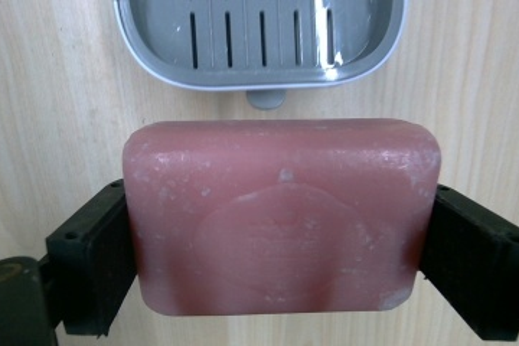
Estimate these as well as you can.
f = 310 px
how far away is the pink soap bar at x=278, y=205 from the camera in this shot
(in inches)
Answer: About 2.9 in
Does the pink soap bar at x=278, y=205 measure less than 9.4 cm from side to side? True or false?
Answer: True
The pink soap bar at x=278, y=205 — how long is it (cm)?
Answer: About 7.4 cm
